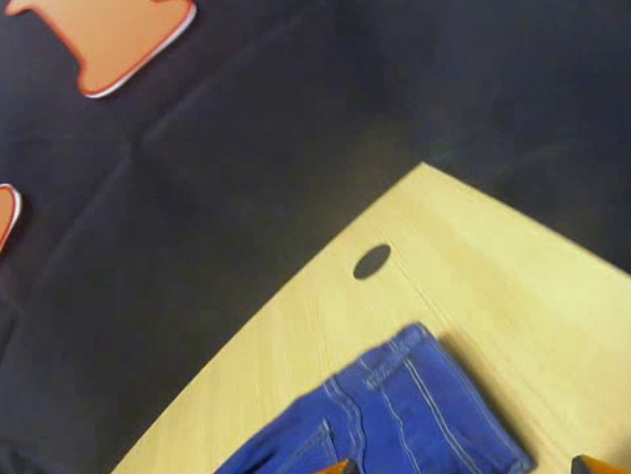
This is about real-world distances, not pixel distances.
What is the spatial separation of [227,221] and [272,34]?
0.830ft

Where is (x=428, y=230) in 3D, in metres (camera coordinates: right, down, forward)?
(0.101, -0.007, 0.366)

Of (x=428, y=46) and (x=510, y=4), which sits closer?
(x=510, y=4)

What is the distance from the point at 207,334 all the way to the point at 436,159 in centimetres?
41.7

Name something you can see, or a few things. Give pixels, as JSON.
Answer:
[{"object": "jeans", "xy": [398, 436]}]

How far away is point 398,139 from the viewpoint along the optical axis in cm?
51.6

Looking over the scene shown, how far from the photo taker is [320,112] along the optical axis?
481 millimetres

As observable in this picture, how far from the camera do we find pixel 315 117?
483 mm

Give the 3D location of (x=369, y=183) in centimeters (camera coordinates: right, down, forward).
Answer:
(6.6, -7.8, 53.0)

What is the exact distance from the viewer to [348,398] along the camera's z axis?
269 mm

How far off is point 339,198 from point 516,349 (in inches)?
14.29

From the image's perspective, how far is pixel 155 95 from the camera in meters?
0.431

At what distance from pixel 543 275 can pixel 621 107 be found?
31.2 centimetres

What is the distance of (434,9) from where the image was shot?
1.346 feet

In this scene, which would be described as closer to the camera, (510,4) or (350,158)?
(510,4)

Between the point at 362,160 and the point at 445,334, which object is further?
the point at 362,160

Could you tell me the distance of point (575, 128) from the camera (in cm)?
41.4

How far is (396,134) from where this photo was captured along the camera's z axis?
1.682 feet
